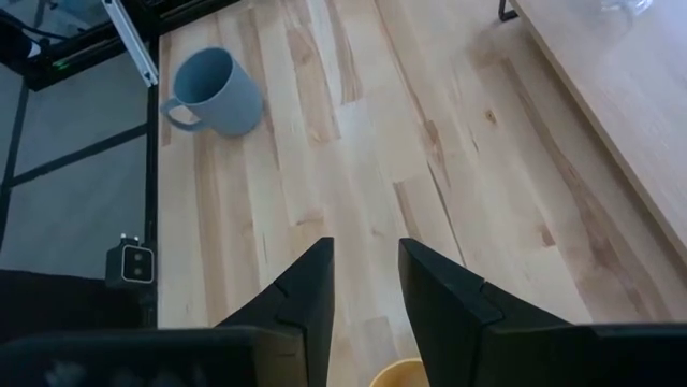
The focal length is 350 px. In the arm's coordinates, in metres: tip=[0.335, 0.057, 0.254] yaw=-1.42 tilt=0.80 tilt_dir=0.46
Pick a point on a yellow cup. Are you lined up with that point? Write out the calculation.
Yellow cup: at (409, 367)
Where the gripper would land if lowered vertically: (435, 311)
Gap right in the picture ≈ -0.020 m
Gap up in the picture ≈ -0.046 m
Picture right, in the arm's axes = (cos(yaw), sin(yaw)) = (cos(-1.42), sin(-1.42)) = (0.150, -0.989)
Picture up, in the arm's axes = (-sin(yaw), cos(yaw)) = (0.989, 0.150)
Move = gap right × picture right + gap up × picture up = -0.020 × (0.150, -0.989) + (-0.046) × (0.989, 0.150) = (-0.048, 0.013) m
New position = tip + move = (0.335, 0.057) + (-0.048, 0.013) = (0.287, 0.070) m
Length of the move = √((-0.048)² + 0.013²) = 0.050 m
Lined up (within 0.02 m)? 0.050 ≥ 0.02, so no
